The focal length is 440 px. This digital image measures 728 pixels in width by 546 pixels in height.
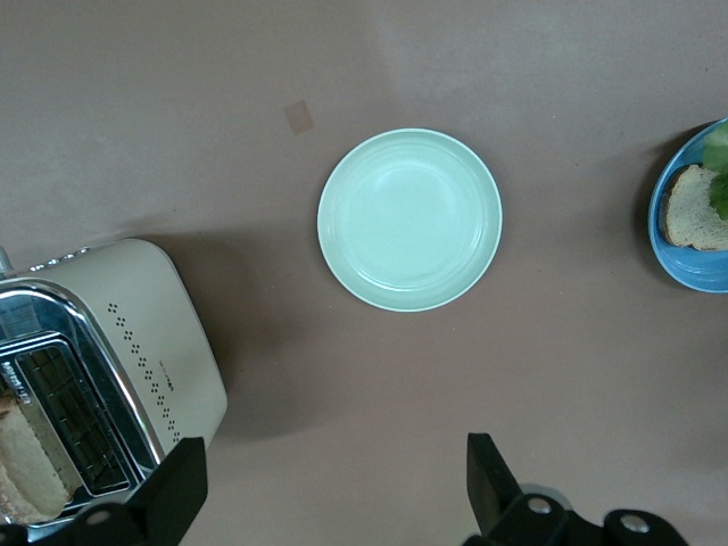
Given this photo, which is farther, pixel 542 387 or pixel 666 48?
pixel 542 387

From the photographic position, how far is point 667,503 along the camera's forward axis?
62.8cm

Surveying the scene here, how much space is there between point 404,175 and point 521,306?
214mm

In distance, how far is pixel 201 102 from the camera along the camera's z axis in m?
0.459

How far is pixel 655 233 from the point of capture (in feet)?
1.628

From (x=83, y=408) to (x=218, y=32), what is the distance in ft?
1.256

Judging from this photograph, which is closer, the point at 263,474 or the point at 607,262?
the point at 607,262

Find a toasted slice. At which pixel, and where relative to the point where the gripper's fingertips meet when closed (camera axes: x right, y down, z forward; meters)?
[23,471], offset (-0.254, 0.087, 0.172)

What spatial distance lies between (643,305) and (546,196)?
0.191m

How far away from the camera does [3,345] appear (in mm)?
333

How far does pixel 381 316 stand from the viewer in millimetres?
534

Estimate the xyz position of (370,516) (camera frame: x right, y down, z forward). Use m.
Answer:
(0.003, 0.340, 0.623)

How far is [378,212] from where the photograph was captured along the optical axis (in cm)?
48.9

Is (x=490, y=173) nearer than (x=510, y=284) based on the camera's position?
Yes

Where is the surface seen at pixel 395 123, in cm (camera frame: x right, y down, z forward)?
(2.9, -16.5, 47.0)

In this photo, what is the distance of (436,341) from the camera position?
0.545 metres

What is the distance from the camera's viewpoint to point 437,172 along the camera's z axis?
478 mm

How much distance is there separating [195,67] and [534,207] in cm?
39.4
